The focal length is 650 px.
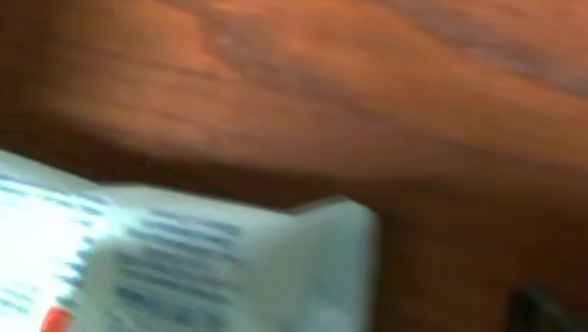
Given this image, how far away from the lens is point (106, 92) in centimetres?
14.1

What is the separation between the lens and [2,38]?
0.157m

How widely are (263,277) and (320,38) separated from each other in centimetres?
4.8

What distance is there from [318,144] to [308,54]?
0.69 inches

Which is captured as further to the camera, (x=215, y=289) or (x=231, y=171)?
(x=231, y=171)

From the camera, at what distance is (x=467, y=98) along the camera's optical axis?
111mm

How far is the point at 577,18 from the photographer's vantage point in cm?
10.6

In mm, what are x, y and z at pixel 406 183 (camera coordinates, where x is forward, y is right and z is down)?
(113, 19, 3)

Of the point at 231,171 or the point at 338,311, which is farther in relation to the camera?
the point at 231,171

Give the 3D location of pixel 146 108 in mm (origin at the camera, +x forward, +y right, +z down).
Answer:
(136, -32, -12)

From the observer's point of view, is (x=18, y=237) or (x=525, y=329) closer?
(x=525, y=329)

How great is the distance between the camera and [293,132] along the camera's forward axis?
4.82 inches

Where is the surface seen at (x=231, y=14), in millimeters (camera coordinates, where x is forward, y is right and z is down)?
(131, -13, -31)

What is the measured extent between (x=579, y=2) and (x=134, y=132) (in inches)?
3.46

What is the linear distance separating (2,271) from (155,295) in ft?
0.110

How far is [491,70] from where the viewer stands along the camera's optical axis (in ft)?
0.362

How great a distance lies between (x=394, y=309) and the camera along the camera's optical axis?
11.1 centimetres

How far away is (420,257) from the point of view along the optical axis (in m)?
0.110

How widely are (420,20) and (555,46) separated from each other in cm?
2.3

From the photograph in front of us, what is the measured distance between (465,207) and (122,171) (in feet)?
0.231

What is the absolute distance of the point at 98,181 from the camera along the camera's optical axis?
0.138 metres
